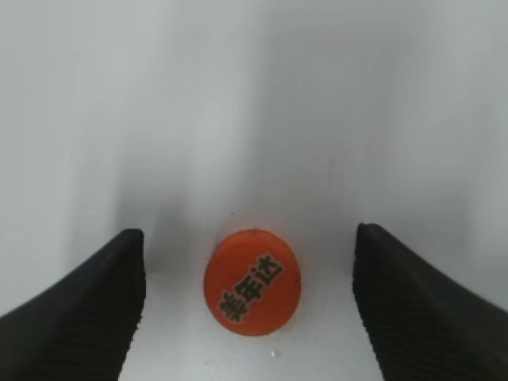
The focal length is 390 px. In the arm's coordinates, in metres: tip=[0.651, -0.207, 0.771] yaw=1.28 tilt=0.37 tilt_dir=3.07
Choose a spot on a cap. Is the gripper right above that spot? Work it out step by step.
Cap: at (252, 282)
Going straight down, the gripper lands at: (252, 257)
Offset right in the image: about 0.001 m
Offset up in the image: about -0.004 m
Image right, in the arm's axes = (cos(yaw), sin(yaw)) = (cos(1.28), sin(1.28)) = (0.287, 0.958)
Image up, in the arm's axes = (-sin(yaw), cos(yaw)) = (-0.958, 0.287)
Move = offset right * image right + offset up * image up = 0.001 * (0.287, 0.958) + (-0.004) * (-0.958, 0.287) = (0.004, 0.000) m
New position = tip + move = (0.651, -0.207) + (0.004, 0.000) = (0.655, -0.207) m
Distance to move = sqrt(0.004^2 + 0.000^2) = 0.004 m
Lined up (within 0.02 m)? 0.004 < 0.02, so yes
